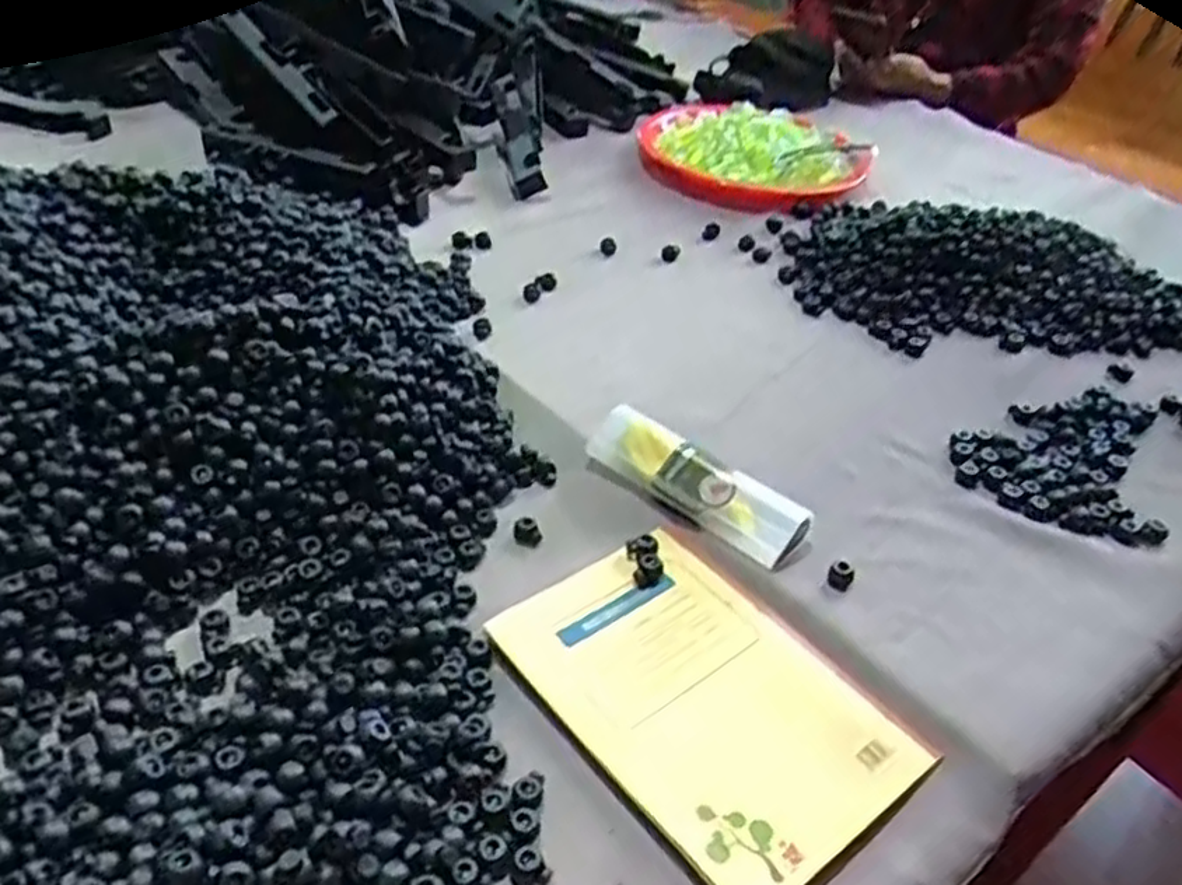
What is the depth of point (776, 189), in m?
1.02
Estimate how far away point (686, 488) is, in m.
0.58
